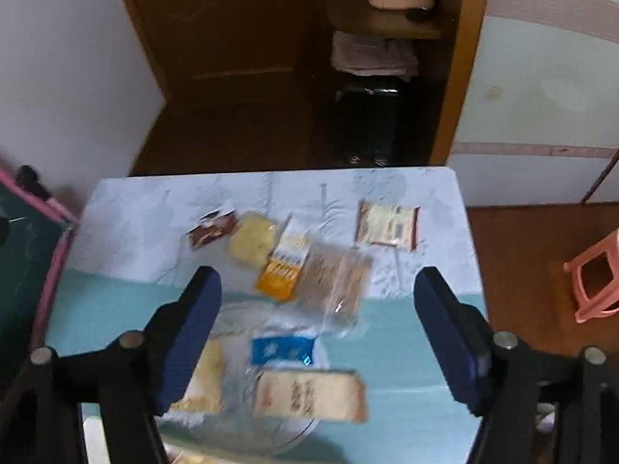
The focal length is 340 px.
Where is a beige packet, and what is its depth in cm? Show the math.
Location: (388, 225)
Endpoints: (357, 221), (416, 229)
Size in pixels = √((416 − 357)² + (229 − 221)²) = 60 px
Real size ≈ 8.5 cm
Distance from the camera = focal length × real size / size in pixels = 340 × 8.5 / 60 = 48.2 cm
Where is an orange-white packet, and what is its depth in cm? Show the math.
Location: (286, 263)
Endpoints: (270, 297), (303, 232)
Size in pixels = √((303 − 270)² + (297 − 232)²) = 73 px
Real size ≈ 9.8 cm
Distance from the camera = focal length × real size / size in pixels = 340 × 9.8 / 73 = 45.6 cm
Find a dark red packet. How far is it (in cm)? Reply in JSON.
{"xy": [213, 228], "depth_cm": 47.9}
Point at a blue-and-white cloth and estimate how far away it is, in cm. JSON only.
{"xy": [405, 354], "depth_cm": 36.1}
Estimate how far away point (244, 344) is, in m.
0.385
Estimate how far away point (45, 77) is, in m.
0.827
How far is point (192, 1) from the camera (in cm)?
123.8
